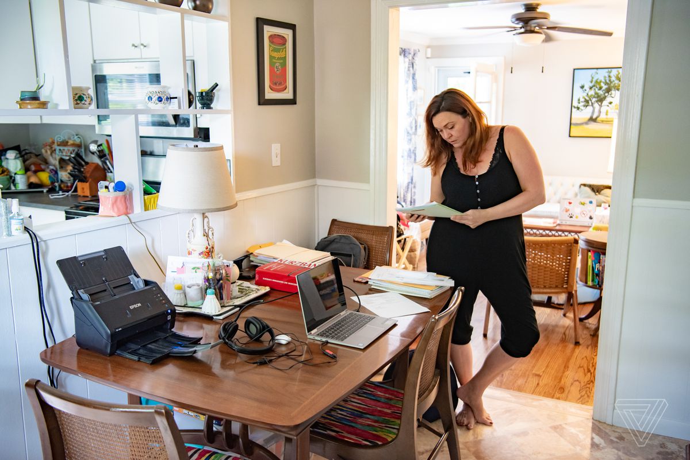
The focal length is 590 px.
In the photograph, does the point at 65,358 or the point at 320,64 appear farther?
the point at 320,64

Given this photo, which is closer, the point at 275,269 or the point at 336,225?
the point at 275,269

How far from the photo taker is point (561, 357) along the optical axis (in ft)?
12.6

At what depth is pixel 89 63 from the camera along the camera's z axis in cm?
359

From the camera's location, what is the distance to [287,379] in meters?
1.64

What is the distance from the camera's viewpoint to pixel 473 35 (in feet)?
24.2

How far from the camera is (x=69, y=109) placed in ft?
6.77

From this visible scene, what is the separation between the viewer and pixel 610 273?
108 inches

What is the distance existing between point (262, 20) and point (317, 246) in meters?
1.21

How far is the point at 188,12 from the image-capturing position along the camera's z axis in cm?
252

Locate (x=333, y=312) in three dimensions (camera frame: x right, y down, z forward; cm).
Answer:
(-4, 29, 208)

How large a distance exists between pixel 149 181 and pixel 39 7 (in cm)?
145

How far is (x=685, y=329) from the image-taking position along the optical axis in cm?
267

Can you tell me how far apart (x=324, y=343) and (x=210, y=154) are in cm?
87

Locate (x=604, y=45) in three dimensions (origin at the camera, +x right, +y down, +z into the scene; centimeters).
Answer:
(322, -229, 729)

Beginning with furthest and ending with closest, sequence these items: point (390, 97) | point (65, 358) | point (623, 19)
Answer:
point (623, 19) → point (390, 97) → point (65, 358)

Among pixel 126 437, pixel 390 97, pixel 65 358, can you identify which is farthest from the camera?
pixel 390 97

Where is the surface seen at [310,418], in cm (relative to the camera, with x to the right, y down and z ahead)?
(-8, 46, 143)

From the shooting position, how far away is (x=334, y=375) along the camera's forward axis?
65.6 inches

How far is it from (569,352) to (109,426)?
334cm

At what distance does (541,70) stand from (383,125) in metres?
5.19

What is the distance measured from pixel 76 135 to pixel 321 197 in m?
1.79

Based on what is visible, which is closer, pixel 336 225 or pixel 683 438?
pixel 683 438
